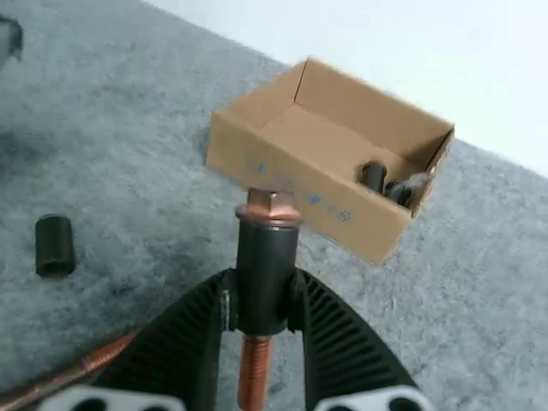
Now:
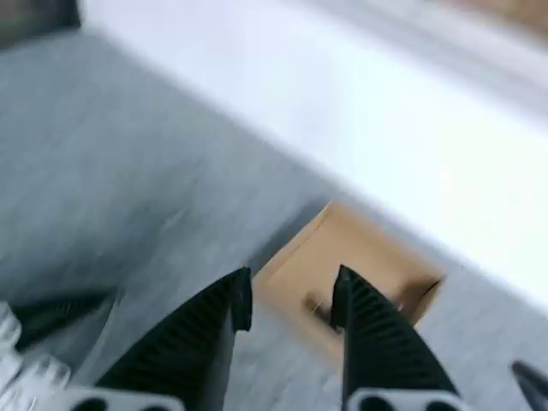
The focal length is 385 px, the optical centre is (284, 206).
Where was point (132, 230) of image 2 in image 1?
[33, 98]
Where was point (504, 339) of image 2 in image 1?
[532, 206]
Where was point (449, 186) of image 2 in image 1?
[439, 39]
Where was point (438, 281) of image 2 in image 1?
[448, 133]
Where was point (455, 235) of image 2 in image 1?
[450, 109]
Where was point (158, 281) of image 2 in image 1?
[72, 147]
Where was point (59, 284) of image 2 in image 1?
out of view
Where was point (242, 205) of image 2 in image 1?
[190, 84]
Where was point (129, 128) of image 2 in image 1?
[36, 17]
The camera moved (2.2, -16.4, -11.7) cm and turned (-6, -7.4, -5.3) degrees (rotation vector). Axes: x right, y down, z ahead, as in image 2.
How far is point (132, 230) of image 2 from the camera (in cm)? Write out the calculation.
Same point in image 1: (33, 98)
Lens distortion: small
Without the rotation = (33, 98) rotated by (6, 7.4, 5.3) degrees = (103, 42)
Disparity in y = 42 - 230 = -188 px
Pixels from centre = 42 - 206 = -164 px
Depth = (focal length × move down - pixels from centre × move ahead) / disparity = (385 × (-16.4) - (-164) × (-11.7)) / (-188) = (-6314 - 1918.8) / (-188) = -8232.8 / (-188) = 43.8 cm
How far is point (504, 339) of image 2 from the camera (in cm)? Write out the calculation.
Same point in image 1: (532, 206)
Lens distortion: small
Without the rotation = (532, 206) rotated by (6, 7.4, 5.3) degrees = (611, 191)
Disparity in y = 191 - 339 = -148 px
Pixels from centre = 191 - 206 = -15 px
Depth = (focal length × move down - pixels from centre × move ahead) / disparity = (385 × (-16.4) - (-15) × (-11.7)) / (-148) = (-6314 - 175.5) / (-148) = -6489.5 / (-148) = 43.8 cm
